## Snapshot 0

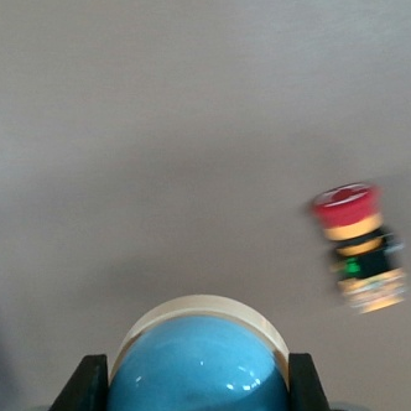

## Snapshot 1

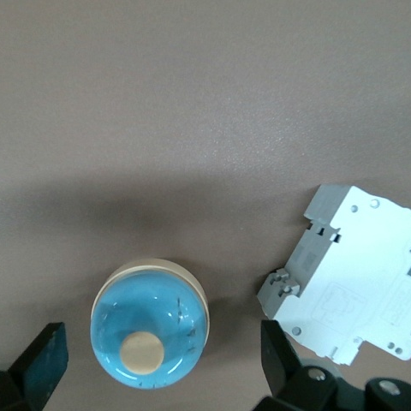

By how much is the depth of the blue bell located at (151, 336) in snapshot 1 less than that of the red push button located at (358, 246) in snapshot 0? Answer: 149 mm
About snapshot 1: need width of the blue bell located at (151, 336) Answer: around 56 mm
